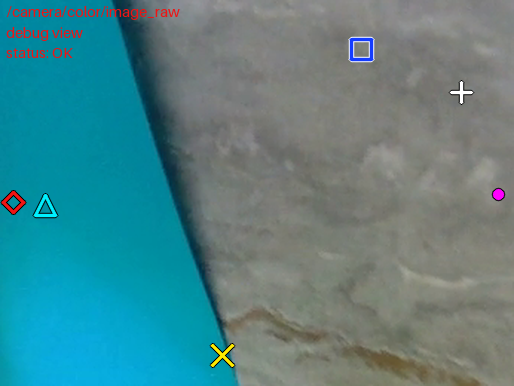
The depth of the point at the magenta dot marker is seven centimetres.
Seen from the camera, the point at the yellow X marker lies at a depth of ten centimetres.
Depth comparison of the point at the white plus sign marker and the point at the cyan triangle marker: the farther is the point at the cyan triangle marker.
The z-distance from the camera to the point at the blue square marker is seven centimetres.
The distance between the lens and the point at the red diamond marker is twelve centimetres.
